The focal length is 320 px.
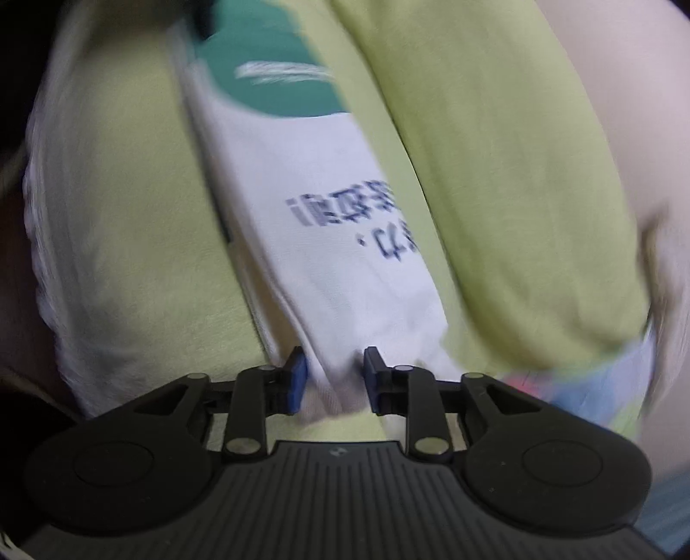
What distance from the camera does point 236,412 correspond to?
6.8cm

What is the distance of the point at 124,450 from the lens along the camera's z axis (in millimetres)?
46

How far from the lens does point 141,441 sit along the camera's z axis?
0.05 m

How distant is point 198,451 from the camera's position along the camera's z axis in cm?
5.1

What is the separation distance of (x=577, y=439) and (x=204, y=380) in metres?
0.10

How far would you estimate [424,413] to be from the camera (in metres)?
0.07

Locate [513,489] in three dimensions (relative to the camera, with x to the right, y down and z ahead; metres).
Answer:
(0.032, 0.035, 0.039)

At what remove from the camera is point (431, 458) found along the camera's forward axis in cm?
5.2

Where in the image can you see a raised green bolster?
[496, 172]

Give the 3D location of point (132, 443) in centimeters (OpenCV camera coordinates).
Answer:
(-4.0, 3.2, 4.9)

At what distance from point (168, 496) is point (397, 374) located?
7.8 centimetres

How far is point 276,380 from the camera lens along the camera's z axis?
3.80 inches

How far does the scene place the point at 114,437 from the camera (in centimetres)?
4.9

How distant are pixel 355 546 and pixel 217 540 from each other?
0.065 feet

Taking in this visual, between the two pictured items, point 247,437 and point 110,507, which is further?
point 247,437

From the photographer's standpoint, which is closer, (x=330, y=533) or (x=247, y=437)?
(x=330, y=533)
